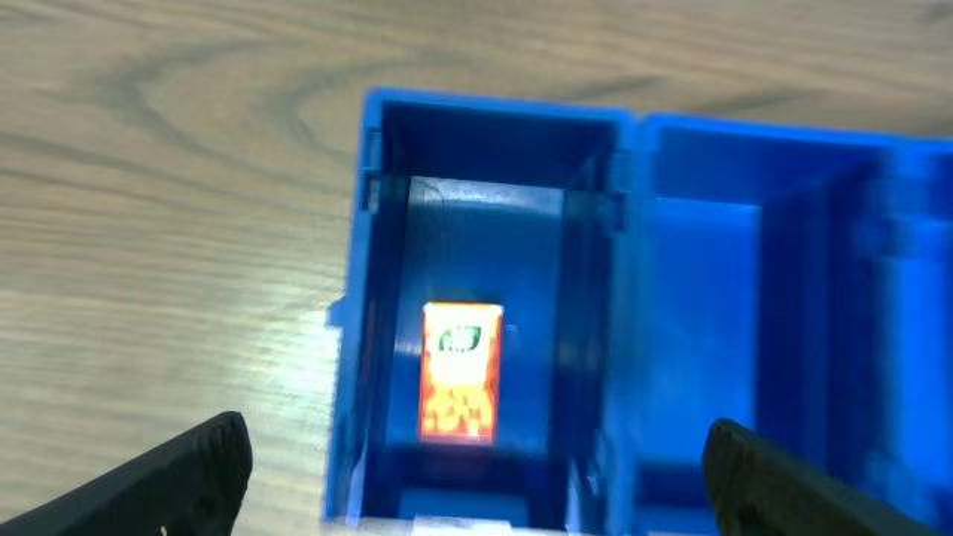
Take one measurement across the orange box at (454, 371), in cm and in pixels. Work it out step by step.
Real span ≈ 3.2 cm
Endpoints: (422, 370), (498, 374)
Span in the image = √((498 − 422)² + (374 − 370)²) = 76 px
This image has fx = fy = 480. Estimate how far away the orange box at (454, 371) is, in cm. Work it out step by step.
Distance from the camera = focal length × real span ÷ span in the image = 480 × 3.2 ÷ 76 = 20.2 cm
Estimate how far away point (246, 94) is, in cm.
25.9
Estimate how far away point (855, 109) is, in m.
0.271
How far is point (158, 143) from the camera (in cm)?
25.5
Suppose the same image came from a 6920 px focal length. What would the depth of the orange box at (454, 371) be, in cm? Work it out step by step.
Distance from the camera = focal length × real span ÷ span in the image = 6920 × 3.2 ÷ 76 = 291.4 cm
